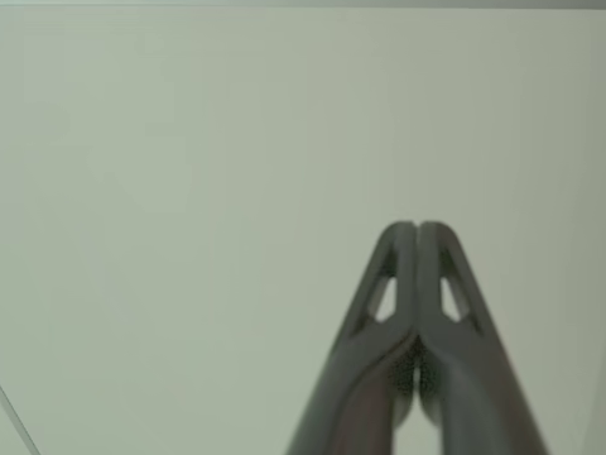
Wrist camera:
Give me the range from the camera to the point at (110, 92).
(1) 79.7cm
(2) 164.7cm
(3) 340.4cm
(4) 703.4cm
(1) 79.7cm
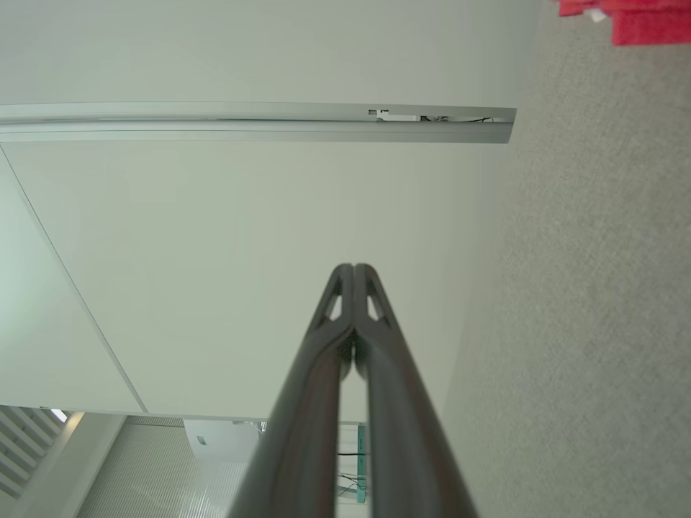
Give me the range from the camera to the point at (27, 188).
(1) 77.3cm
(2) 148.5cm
(1) 77.3cm
